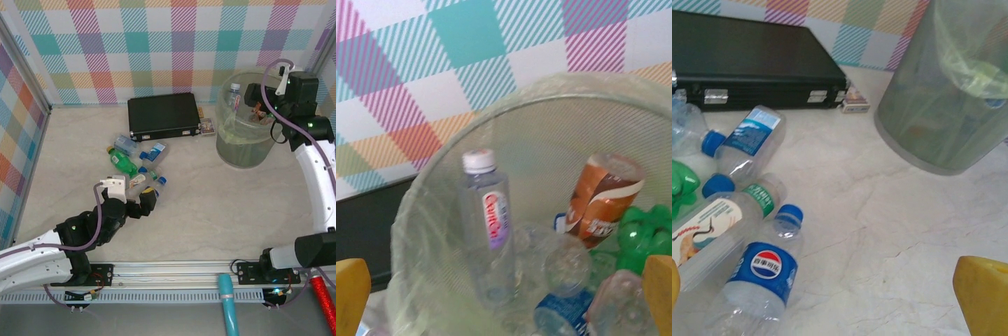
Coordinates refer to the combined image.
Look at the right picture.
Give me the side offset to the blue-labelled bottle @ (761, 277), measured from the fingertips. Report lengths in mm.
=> Maybe 43 mm left.
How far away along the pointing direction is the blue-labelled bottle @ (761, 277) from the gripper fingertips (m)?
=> 0.10 m or so.
